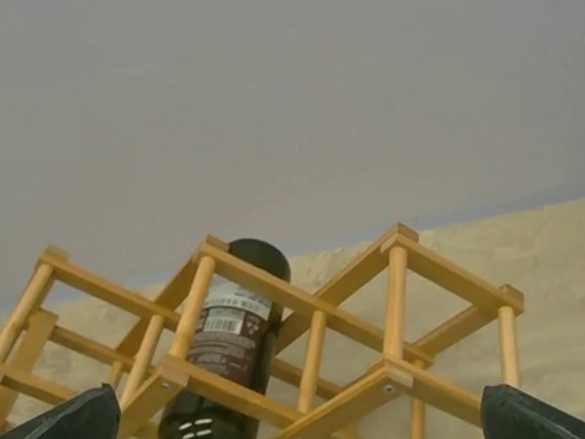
the spot at pixel (235, 433) or the spot at pixel (483, 34) nearer to camera
spot at pixel (235, 433)

How far away does the spot at pixel (54, 228) sit from the point where this was shot, in centimeters? Number only.
78.3

If you measured straight from the spot at pixel (212, 247) to the spot at pixel (461, 193) with a ruler, what would you get, in centimeters? Number only.
38.4

Estimate the camera's range to the spot at pixel (524, 95). Give it in centimeters. Number only.
67.8

